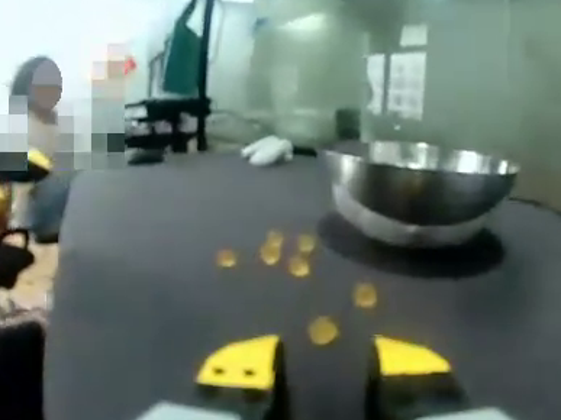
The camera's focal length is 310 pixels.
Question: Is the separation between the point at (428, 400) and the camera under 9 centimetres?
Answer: Yep

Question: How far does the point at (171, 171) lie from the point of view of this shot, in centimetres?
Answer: I'd estimate 60.1 centimetres.

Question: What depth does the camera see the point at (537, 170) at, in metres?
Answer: About 0.439 metres.

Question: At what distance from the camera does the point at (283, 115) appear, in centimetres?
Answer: I'd say 112.6 centimetres.

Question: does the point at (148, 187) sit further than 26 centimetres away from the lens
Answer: Yep

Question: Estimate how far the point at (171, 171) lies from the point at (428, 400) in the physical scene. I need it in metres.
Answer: roughly 0.615 metres

